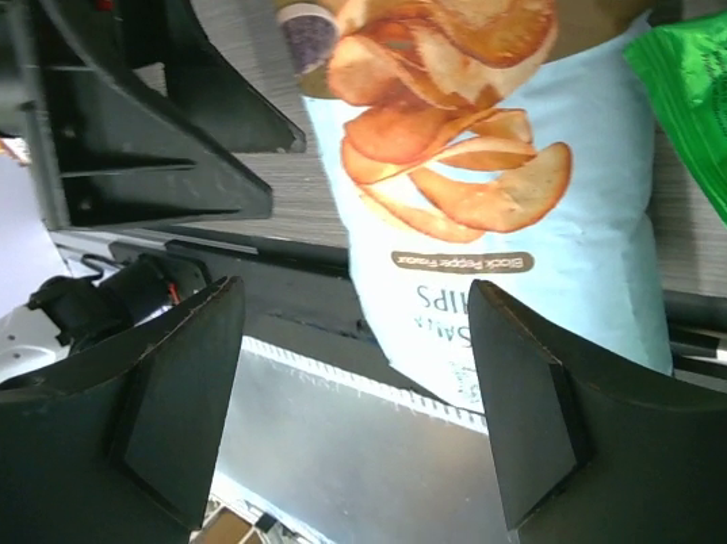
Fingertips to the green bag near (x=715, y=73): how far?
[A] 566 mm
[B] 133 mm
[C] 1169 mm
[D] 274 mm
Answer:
[B] 133 mm
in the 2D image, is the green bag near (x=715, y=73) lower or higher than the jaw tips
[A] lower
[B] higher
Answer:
[B] higher
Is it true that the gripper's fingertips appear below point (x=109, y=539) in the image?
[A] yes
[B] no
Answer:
[B] no
